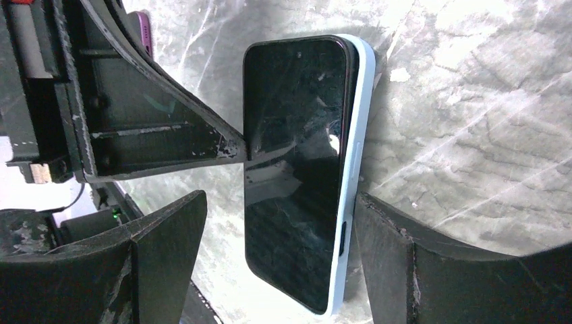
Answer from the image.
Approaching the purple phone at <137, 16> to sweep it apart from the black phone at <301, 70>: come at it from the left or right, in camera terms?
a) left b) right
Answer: b
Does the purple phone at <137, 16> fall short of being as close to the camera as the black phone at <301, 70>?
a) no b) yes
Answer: b
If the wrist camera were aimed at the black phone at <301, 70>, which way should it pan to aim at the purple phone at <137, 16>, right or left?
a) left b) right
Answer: a
